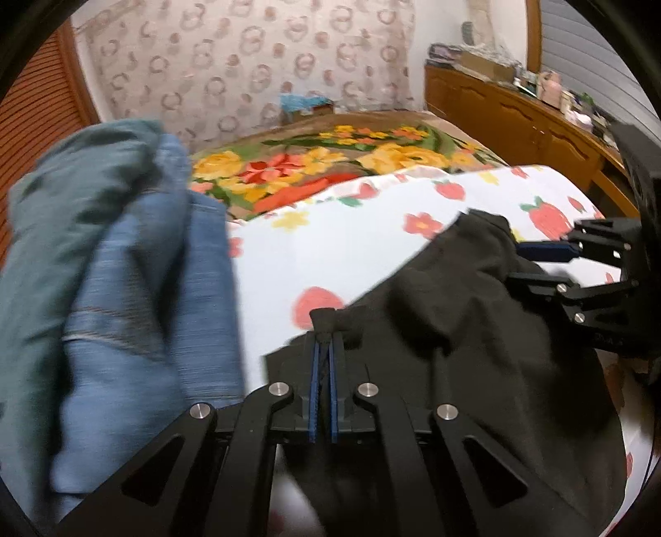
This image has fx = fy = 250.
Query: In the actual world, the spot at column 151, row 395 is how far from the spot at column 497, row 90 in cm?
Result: Around 168.2 centimetres, point to point.
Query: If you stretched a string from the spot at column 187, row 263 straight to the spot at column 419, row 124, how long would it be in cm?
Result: Somewhere around 119.9 centimetres.
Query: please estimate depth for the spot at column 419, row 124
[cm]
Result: I'd say 96.4 centimetres.
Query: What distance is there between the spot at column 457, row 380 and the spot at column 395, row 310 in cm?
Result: 5.2 centimetres or so.
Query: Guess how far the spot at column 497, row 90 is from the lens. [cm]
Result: The camera is 87.0 centimetres from the spot at column 497, row 90.
